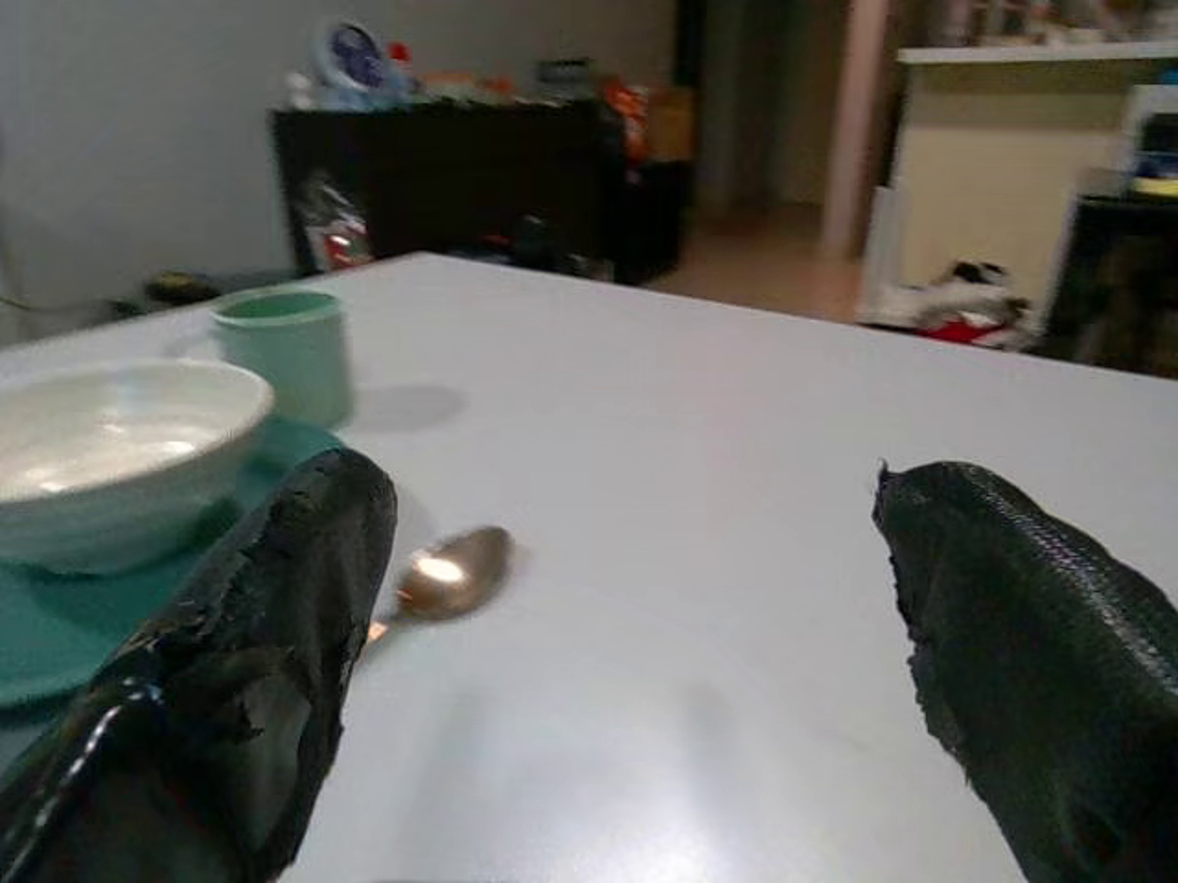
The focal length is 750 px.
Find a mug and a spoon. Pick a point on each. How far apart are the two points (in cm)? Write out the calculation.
Mug: at (284, 335), depth ≈ 42.9 cm
Spoon: at (451, 578), depth ≈ 30.9 cm
Offset in the image plane ≈ 16.6 cm
Depth offset = 42.9 - 30.9 = 12.0 cm
Distance = sqrt(offset in the image plane^2 + depth offset^2) = sqrt(16.6^2 + 12.0^2) = 20.5 cm
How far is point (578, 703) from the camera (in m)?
0.274
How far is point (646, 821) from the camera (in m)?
0.233
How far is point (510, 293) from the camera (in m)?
0.807
